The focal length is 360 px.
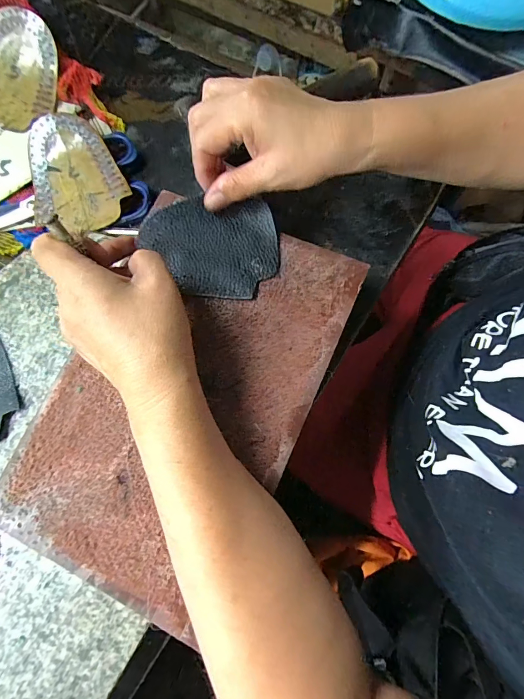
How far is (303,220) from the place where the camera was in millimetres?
325

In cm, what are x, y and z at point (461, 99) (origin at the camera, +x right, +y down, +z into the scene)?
(14.0, -17.5, 25.3)

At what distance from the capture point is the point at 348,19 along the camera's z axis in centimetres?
54.1

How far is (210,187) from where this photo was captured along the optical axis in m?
0.266

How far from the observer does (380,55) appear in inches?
21.83

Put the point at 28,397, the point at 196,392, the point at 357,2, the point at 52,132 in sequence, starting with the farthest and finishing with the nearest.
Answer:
the point at 357,2, the point at 52,132, the point at 28,397, the point at 196,392

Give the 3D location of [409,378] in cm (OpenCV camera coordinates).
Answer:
(14.8, 2.9, 36.2)

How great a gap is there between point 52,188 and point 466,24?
21.89 inches

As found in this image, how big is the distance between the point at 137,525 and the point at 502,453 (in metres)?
0.234

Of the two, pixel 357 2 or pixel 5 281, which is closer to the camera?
pixel 5 281

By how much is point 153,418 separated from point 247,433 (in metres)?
0.075

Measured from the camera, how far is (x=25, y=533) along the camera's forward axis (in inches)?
9.67

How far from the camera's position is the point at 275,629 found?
0.177m

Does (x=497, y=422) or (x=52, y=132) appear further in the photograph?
(x=52, y=132)

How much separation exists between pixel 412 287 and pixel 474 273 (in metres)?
0.137

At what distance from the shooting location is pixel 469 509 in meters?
0.192

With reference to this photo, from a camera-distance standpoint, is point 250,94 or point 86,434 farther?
point 86,434

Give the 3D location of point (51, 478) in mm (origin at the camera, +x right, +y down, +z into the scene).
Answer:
(-148, 90, 253)

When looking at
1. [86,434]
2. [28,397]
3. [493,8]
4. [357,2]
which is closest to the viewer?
[86,434]

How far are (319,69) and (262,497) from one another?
1082 millimetres

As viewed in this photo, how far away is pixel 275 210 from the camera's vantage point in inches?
12.74

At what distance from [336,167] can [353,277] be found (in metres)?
0.076

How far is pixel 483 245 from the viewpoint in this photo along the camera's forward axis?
0.380m
